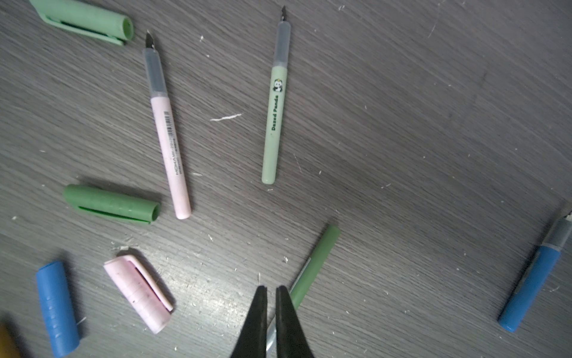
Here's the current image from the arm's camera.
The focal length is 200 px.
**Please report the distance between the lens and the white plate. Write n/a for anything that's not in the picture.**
n/a

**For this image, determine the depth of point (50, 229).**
141 mm

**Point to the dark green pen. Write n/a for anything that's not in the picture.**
(316, 263)

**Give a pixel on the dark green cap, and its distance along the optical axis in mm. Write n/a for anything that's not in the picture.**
(111, 204), 134 mm

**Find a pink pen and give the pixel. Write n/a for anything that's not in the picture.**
(168, 133)

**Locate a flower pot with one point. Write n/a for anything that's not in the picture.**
n/a

